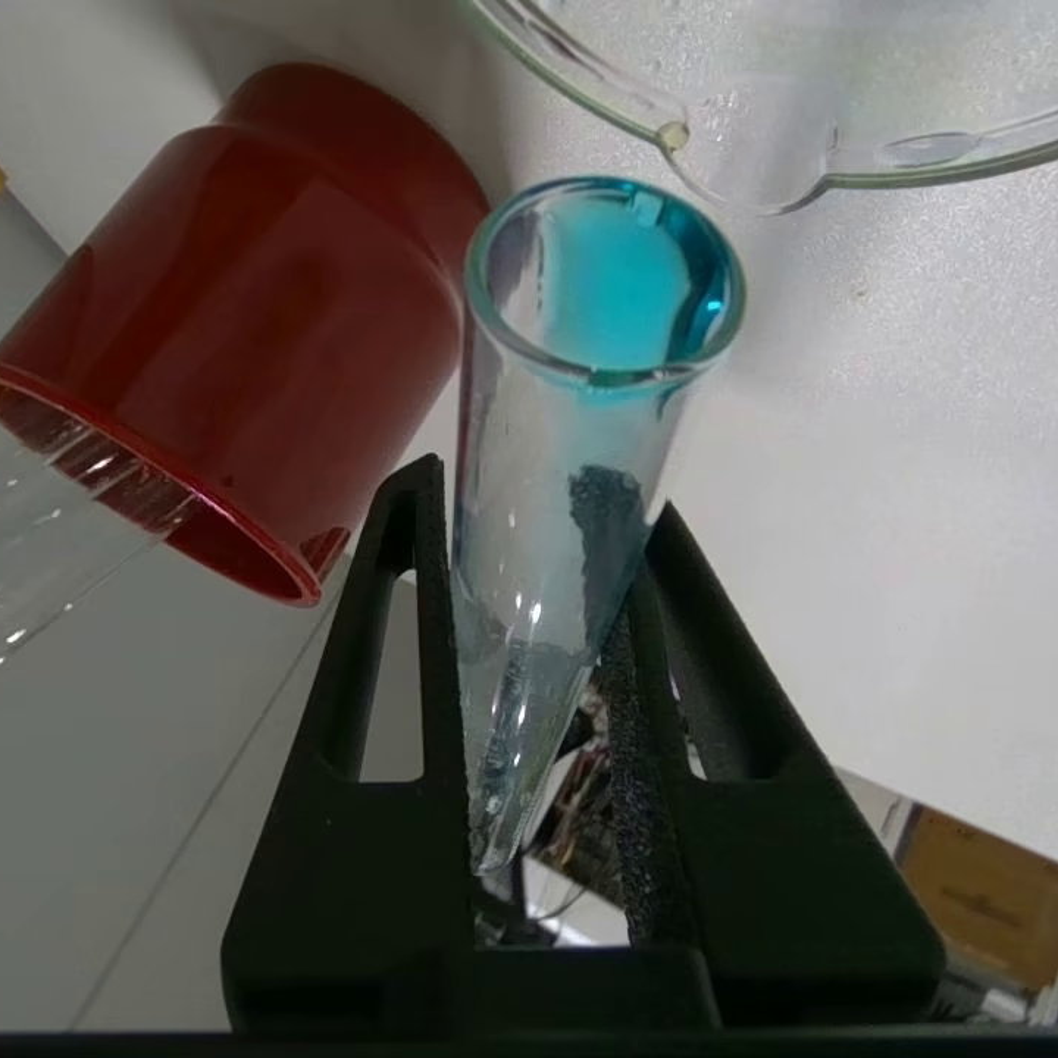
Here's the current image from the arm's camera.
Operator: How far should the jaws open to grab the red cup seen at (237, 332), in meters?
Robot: approximately 0.074 m
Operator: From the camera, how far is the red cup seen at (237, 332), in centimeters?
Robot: approximately 16.9 cm
